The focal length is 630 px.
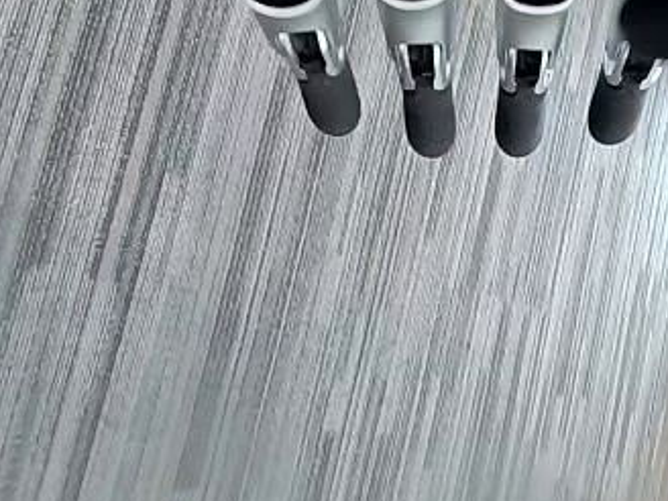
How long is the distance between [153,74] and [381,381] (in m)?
0.457

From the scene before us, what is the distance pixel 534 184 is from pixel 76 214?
71.0 cm

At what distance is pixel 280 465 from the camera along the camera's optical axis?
0.757m

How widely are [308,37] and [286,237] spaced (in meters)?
0.597

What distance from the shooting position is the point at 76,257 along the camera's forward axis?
60.7 centimetres

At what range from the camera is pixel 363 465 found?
0.840 m

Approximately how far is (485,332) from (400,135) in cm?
35.3

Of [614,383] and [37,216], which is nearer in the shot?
[37,216]

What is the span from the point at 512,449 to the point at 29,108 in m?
0.850

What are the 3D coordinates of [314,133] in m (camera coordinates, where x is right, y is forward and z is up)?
(-0.018, 0.748, 0.134)

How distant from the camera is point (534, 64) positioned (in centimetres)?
14.2

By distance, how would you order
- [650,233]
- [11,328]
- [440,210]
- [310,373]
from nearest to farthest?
[11,328], [310,373], [440,210], [650,233]

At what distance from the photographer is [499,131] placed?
0.164m

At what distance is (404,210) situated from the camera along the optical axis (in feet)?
2.784

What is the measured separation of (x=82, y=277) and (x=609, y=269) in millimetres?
997

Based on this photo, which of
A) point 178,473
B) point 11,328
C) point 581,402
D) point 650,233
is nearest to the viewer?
point 11,328

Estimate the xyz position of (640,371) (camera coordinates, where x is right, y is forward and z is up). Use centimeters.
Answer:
(70.3, 135.2, -28.2)

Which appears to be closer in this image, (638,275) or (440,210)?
(440,210)

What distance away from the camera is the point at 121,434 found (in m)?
0.644

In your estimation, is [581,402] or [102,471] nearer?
[102,471]

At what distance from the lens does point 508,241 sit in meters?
1.002

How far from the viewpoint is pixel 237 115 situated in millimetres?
685

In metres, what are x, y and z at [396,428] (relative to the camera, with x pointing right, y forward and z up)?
(0.087, 0.869, -0.245)
